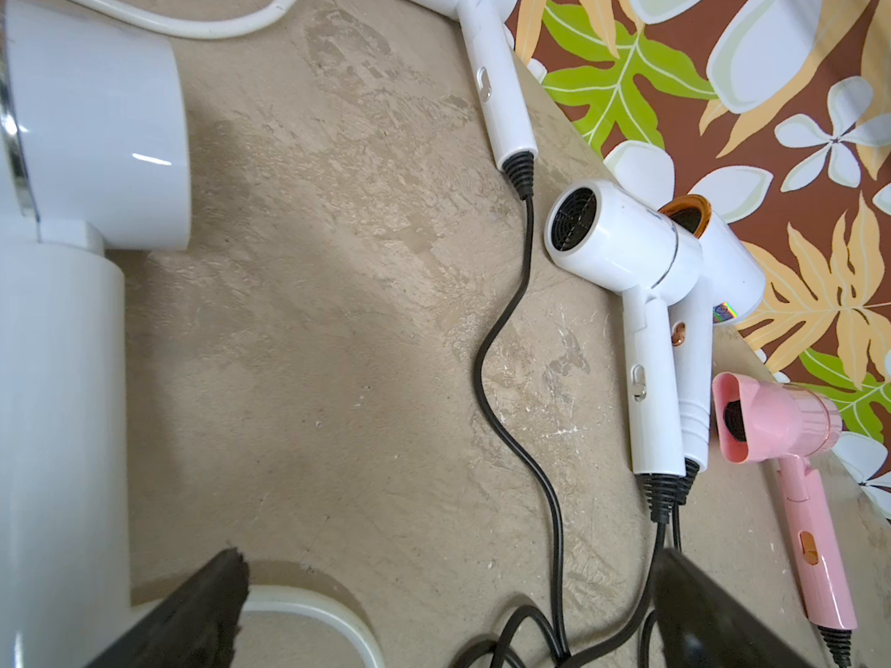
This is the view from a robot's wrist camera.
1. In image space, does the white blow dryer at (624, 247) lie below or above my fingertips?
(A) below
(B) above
B
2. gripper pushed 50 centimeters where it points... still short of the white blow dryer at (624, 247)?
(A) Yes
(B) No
B
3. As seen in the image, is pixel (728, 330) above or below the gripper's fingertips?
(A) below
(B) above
B
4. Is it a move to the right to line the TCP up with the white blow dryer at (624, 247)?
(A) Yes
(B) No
A
